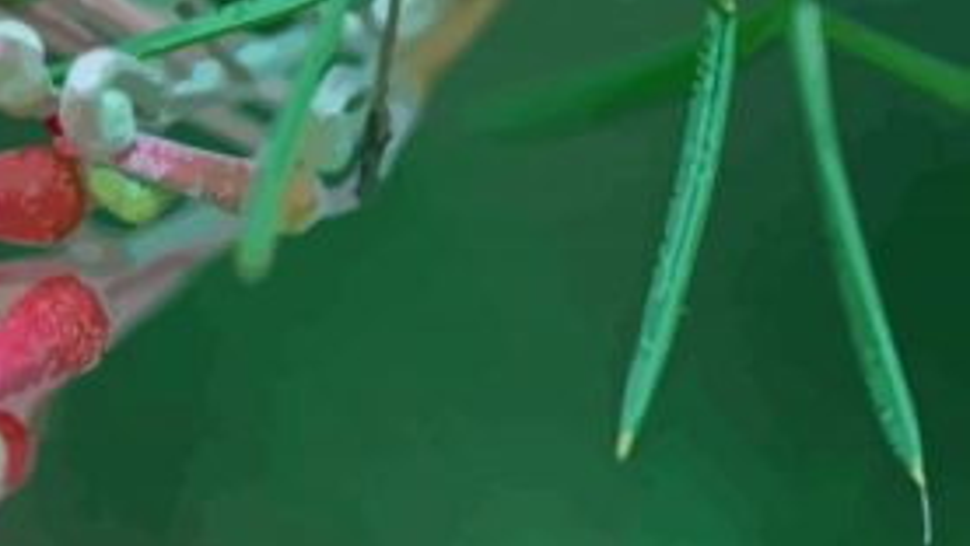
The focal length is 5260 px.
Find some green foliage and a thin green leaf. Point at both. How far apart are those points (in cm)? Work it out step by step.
Green foliage: at (856, 253), depth ≈ 14.1 cm
Thin green leaf: at (709, 92), depth ≈ 13.8 cm
Gap across the image ≈ 0.6 cm
Depth gap = 14.1 − 13.8 = 0.3 cm
Distance = √(gap across the image² + depth gap²) = √(0.6² + 0.3²) = 0.7 cm
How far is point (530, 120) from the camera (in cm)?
16.5
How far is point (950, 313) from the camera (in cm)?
19.7
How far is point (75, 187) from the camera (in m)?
0.147
